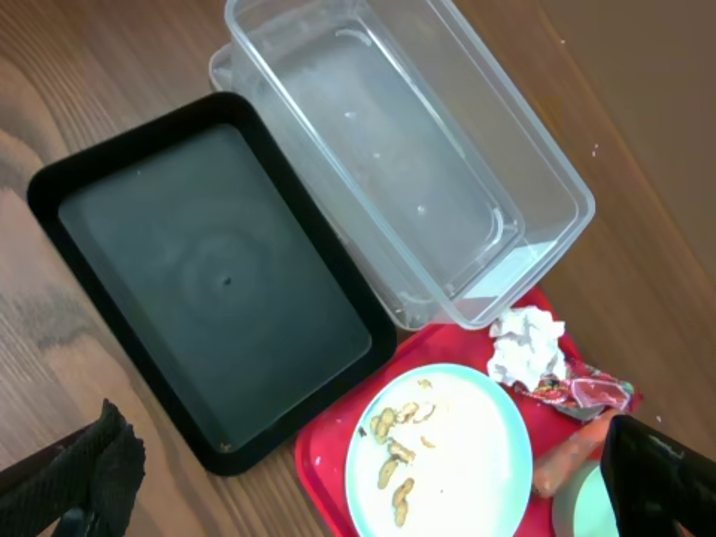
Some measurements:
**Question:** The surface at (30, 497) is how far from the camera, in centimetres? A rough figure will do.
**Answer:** 7 cm

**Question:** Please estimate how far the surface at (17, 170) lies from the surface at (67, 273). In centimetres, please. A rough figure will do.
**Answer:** 9 cm

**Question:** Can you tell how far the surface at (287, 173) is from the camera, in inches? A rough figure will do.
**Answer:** 17 in

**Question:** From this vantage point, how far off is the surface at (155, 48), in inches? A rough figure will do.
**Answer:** 17 in

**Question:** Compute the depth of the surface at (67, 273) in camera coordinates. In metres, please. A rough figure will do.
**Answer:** 0.39 m

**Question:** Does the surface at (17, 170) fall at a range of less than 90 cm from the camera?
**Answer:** Yes

